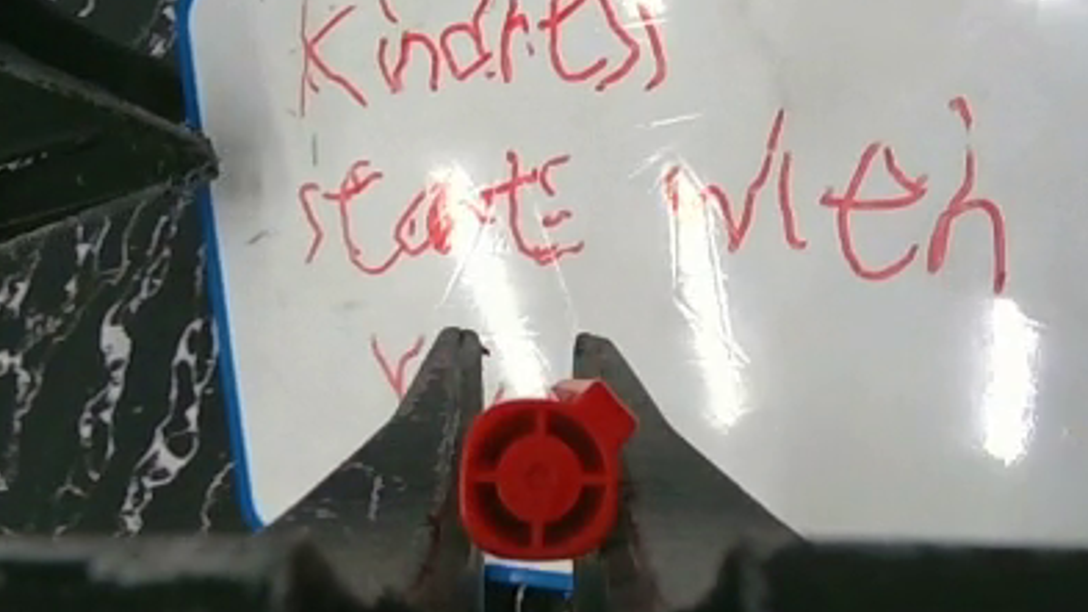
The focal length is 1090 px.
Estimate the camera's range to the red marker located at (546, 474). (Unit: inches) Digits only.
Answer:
3.7
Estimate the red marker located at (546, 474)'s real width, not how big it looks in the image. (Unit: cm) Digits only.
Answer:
1.4
